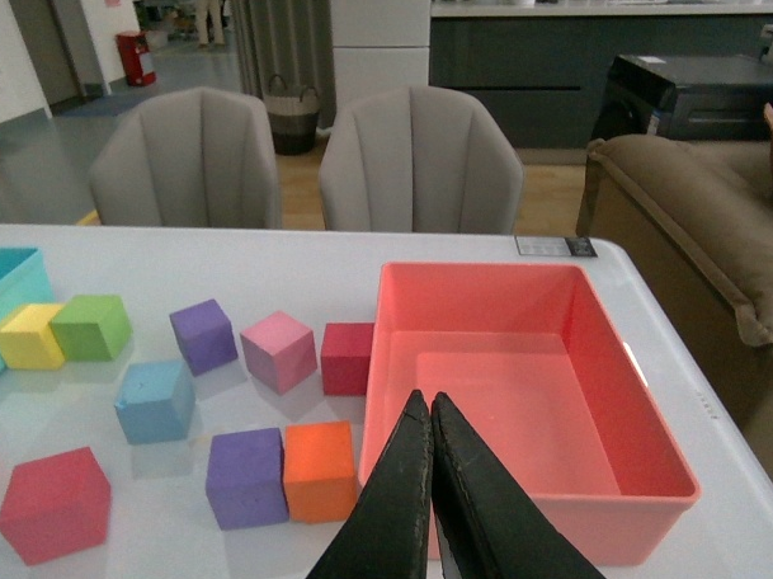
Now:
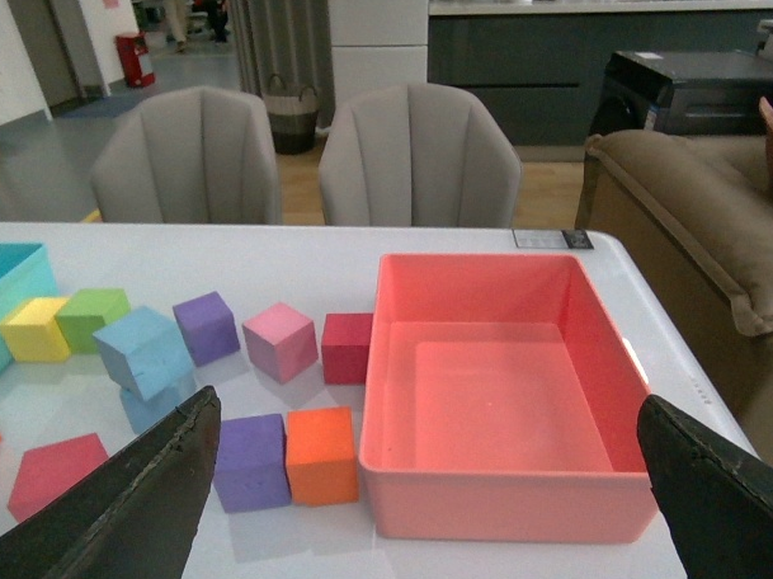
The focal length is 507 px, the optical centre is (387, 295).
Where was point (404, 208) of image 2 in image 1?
[405, 212]
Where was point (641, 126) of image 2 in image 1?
[644, 131]
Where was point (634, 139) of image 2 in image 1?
[636, 143]
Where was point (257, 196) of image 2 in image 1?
[256, 199]
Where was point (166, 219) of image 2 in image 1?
[165, 221]
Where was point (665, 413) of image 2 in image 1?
on the gripper
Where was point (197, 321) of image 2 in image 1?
[194, 330]
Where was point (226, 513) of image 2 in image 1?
[222, 530]
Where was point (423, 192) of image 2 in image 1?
[424, 196]
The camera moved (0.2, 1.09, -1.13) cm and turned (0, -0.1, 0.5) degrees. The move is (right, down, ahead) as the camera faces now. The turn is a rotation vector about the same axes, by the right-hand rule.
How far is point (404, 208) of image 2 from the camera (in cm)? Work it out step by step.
Match in image 1: (405, 212)
Lens distortion: small
Without the rotation = (405, 212) rotated by (0, 0.1, -0.5) degrees = (405, 212)
Shift in y = 212 - 208 = 4 px, too small to triangulate
Depth ≈ 118.6 cm
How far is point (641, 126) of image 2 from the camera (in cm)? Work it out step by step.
Match in image 1: (644, 131)
Lens distortion: small
Without the rotation = (644, 131) rotated by (0, 0.1, -0.5) degrees = (644, 129)
Shift in x = 644 - 641 = 3 px, too small to triangulate
Depth ≈ 177.2 cm
